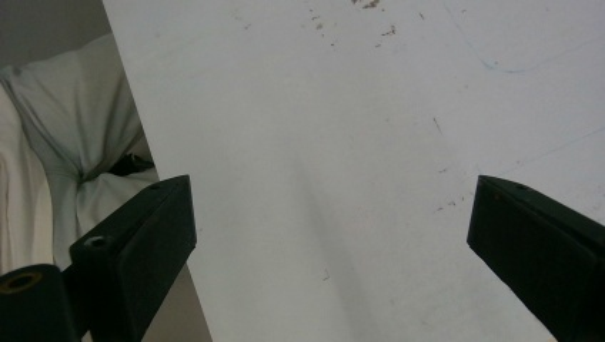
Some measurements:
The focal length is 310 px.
For pixel <59, 83> and pixel <340, 180>, whose distance to the camera is larger? Answer: Pixel <59, 83>
Q: distance between pixel <360, 304> and pixel <219, 150>? [millimetres] Answer: 172 mm
How far is pixel <59, 83> to pixel <340, 180>? [millimetres] Answer: 414 mm
How far away does pixel <307, 120> sit from the point where this was shot? [millimetres] Answer: 272 mm
From where this photo was taken, how far away is pixel <219, 150>? [millimetres] Answer: 271 mm
